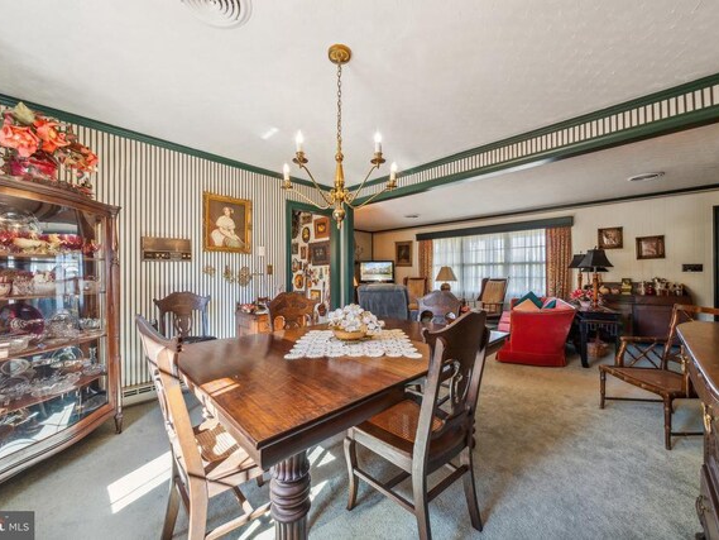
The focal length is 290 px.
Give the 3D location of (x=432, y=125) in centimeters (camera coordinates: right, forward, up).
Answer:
(64, 260, 127)

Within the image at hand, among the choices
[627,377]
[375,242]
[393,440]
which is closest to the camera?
[393,440]

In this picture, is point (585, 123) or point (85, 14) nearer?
point (85, 14)

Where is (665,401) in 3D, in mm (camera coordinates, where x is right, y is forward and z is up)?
(2062, 2036, -890)

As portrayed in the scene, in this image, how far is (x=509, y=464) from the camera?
5.96 ft

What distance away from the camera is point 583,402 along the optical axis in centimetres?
266

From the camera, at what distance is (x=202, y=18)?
144cm

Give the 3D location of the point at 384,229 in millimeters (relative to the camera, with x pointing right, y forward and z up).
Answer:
(700, 8291, 1138)

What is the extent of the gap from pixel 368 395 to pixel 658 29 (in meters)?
2.35

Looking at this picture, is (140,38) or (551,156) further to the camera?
(551,156)

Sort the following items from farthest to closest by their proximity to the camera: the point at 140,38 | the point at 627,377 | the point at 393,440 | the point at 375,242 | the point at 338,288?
the point at 375,242
the point at 338,288
the point at 627,377
the point at 140,38
the point at 393,440

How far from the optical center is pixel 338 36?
158 cm

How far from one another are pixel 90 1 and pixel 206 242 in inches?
80.1

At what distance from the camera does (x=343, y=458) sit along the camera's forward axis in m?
1.88

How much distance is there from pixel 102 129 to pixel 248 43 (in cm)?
178

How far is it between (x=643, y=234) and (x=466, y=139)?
4.24 meters

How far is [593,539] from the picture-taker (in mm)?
1319

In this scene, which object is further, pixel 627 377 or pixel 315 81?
pixel 627 377

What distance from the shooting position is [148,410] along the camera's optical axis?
2488 mm

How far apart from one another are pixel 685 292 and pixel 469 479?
5.58m

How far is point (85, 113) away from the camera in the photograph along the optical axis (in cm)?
229

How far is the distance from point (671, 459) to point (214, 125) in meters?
4.10

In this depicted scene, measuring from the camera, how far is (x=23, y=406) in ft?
5.31
